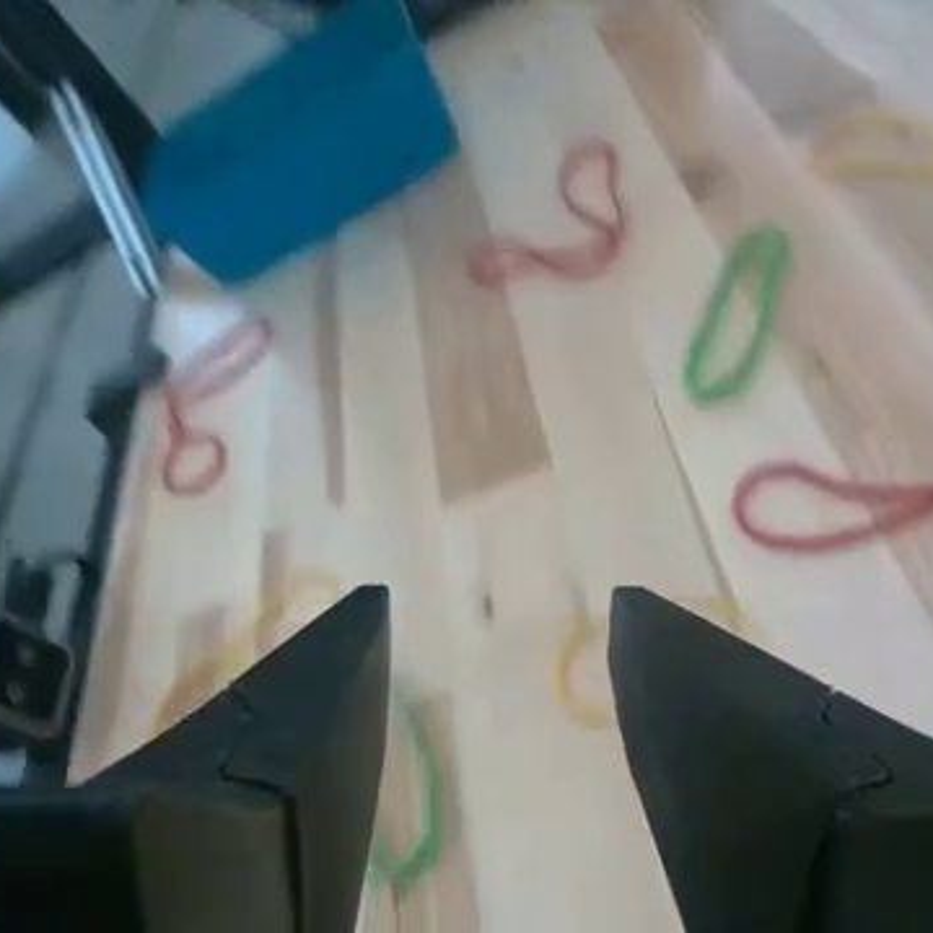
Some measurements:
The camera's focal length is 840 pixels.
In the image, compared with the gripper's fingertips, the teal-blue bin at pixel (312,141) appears higher.
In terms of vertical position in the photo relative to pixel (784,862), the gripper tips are further up.
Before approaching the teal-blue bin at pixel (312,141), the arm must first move 0.071 metres to the left and 0.063 metres up.
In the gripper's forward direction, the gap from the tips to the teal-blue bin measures 0.391 metres.
